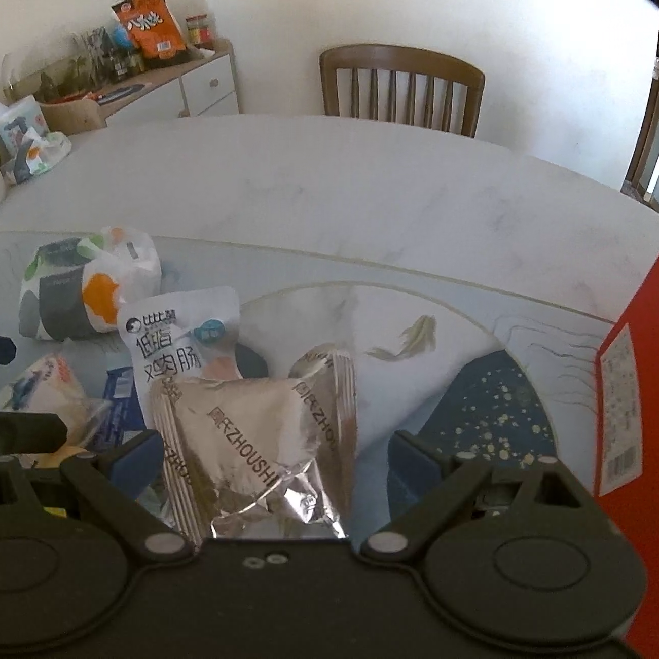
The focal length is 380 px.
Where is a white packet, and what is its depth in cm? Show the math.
Location: (185, 332)
Endpoints: (133, 367), (237, 338)
Apparent size = √((237 - 133)² + (367 - 338)²) = 108 px
Real size ≈ 6.1 cm
Distance = focal length × real size / apparent size = 380 × 6.1 / 108 = 21.5 cm
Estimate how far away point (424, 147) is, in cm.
38.1
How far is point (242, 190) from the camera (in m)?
0.348
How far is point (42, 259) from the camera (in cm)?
23.8
